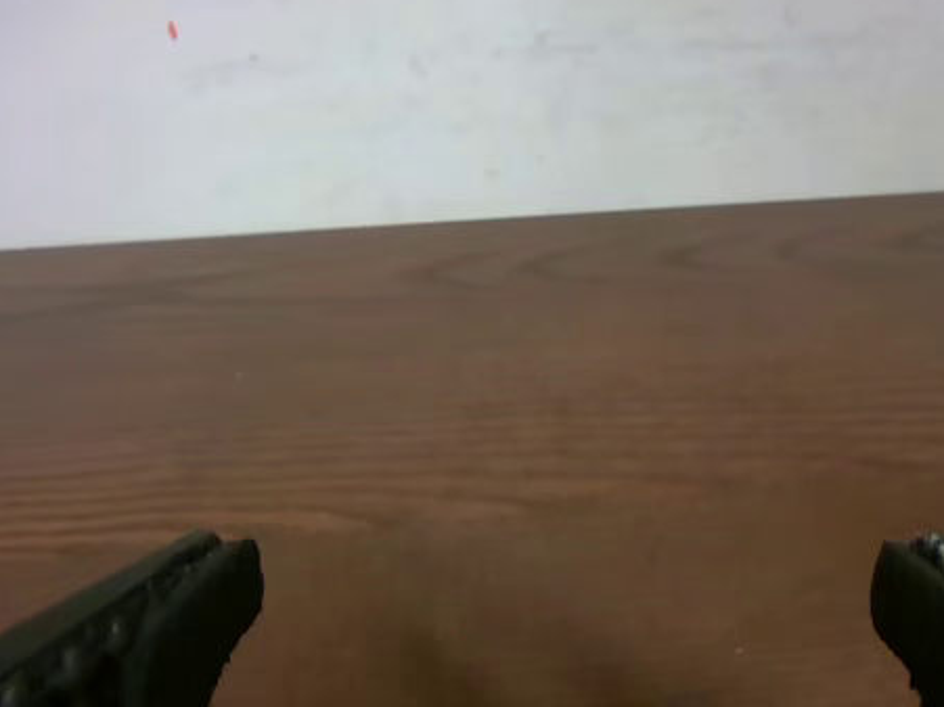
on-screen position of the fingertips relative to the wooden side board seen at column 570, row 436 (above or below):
below
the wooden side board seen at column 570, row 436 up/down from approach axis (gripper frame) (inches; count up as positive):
-5.5
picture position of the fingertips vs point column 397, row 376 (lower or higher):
lower
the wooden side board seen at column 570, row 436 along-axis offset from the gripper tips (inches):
9.2
